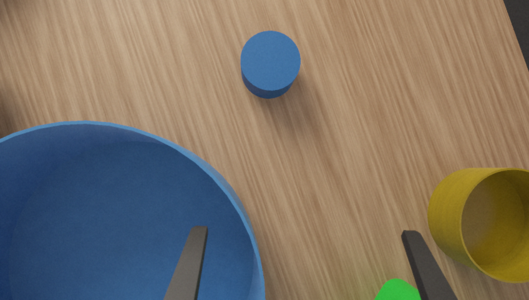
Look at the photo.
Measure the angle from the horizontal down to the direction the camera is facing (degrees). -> about 86°
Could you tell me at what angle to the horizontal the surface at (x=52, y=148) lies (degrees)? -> about 87°
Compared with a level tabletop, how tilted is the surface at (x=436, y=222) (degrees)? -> about 89°
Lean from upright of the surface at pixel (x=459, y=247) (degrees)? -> about 0°
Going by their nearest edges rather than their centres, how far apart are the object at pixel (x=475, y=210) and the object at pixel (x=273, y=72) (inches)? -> about 5.2 inches
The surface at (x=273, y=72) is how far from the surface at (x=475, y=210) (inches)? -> about 7.0 inches
